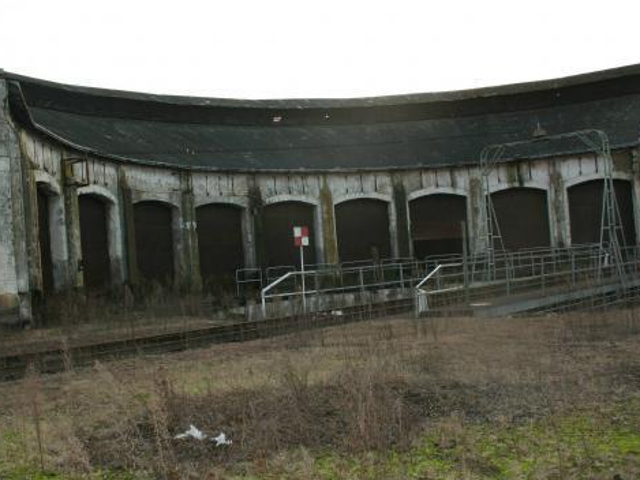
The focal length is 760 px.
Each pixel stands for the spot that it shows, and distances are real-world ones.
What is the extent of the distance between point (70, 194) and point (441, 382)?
1316 cm

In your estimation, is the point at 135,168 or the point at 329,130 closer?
the point at 135,168

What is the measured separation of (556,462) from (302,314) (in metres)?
8.87

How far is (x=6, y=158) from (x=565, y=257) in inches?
729

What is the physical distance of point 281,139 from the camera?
29.1m

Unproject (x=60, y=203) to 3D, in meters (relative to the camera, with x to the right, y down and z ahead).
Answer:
(-6.06, -0.85, 17.50)

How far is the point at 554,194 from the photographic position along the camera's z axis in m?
27.4

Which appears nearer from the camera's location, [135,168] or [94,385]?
[94,385]

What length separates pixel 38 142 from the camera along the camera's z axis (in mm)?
16256

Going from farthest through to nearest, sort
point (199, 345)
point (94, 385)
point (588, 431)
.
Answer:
1. point (199, 345)
2. point (94, 385)
3. point (588, 431)

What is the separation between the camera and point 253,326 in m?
12.3

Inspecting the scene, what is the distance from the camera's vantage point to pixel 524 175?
27893 millimetres

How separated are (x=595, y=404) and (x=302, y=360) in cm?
375

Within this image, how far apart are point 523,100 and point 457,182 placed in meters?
5.49

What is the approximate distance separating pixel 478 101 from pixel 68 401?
1059 inches

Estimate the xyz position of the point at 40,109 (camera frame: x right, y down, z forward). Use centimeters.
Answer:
(-840, -391, 2245)

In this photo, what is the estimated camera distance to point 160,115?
2706 centimetres

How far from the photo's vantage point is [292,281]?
24412 mm

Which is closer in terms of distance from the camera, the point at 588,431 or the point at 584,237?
the point at 588,431

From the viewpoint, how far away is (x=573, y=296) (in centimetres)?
1740

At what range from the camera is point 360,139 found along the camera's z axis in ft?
99.5

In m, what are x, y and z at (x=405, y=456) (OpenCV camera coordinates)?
(0.58, 1.46, 5.15)

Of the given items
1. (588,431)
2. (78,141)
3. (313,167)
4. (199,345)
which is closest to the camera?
(588,431)
